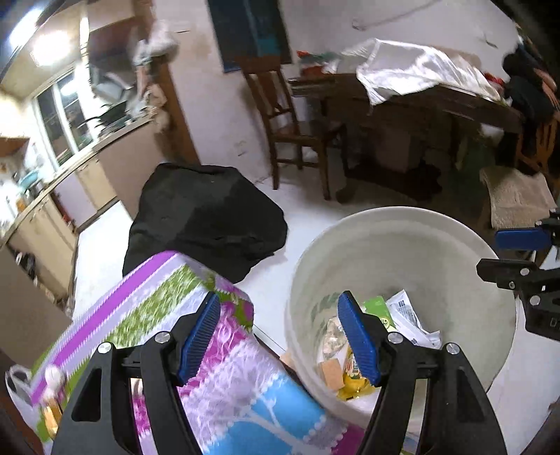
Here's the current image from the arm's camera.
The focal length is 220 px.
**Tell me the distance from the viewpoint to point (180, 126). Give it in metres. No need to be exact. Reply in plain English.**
The distance between the lens and point (180, 126) is 1.05 metres.

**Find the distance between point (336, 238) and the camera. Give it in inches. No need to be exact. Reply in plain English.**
Relative to the camera, point (336, 238) sits at a depth of 9 inches.

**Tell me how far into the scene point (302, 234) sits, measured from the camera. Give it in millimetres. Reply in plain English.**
Point (302, 234) appears at a camera distance of 1085 millimetres.

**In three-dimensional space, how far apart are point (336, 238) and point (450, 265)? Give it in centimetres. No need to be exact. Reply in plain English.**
The real-world distance between point (336, 238) and point (450, 265) is approximately 16 centimetres.

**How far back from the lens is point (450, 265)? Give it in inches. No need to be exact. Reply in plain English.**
Looking through the camera, point (450, 265) is about 8 inches away.

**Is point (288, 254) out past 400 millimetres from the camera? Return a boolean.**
true

